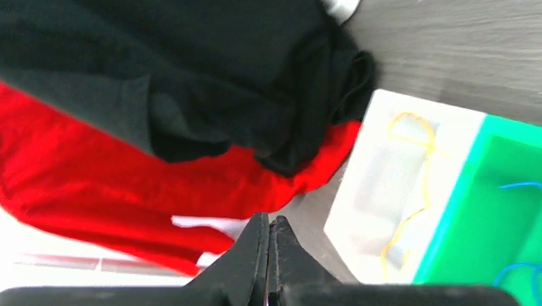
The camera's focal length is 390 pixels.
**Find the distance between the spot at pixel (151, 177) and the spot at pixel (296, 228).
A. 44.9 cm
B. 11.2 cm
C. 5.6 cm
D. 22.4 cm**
D.

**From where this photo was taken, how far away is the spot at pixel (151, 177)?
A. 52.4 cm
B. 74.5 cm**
A.

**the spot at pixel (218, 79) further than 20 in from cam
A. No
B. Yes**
A.

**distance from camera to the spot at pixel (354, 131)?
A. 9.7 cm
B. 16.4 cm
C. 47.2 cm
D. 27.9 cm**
C.

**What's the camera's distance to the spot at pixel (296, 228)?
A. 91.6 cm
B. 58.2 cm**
B.

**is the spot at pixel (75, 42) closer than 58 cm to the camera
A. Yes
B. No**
A.

